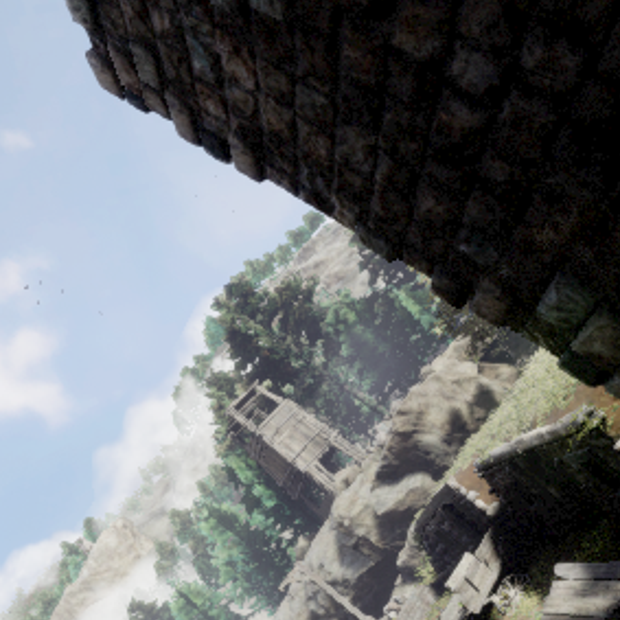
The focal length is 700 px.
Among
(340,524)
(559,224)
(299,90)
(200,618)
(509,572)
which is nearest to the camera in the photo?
(559,224)

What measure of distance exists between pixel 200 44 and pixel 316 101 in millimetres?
1279

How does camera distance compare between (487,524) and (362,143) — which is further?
(487,524)

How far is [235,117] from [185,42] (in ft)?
2.69

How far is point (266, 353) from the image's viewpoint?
4954 centimetres

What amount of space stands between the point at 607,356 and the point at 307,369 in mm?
43179

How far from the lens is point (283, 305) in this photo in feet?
162

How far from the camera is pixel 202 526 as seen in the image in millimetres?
60555

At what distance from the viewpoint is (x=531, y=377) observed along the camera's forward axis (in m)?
17.0

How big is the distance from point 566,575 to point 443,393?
60.5 ft

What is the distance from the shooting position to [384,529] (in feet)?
106

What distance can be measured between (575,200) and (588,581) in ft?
36.5

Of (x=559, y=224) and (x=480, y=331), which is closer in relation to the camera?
(x=559, y=224)

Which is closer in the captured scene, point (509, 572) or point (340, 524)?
point (509, 572)

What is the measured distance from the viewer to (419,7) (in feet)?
14.7

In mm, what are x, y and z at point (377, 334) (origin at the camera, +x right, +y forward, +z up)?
(4877, 54767, -1945)

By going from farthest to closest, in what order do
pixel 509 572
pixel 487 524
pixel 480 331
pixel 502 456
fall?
pixel 480 331, pixel 487 524, pixel 509 572, pixel 502 456

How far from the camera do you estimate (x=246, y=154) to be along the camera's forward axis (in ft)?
23.3

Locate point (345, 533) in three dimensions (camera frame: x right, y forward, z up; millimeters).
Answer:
(1505, 33142, -10629)

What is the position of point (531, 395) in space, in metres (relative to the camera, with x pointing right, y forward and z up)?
(4.76, 16.10, -1.92)

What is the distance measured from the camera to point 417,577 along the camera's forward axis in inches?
1223

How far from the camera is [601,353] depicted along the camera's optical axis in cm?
595

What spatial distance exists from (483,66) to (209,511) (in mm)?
60969
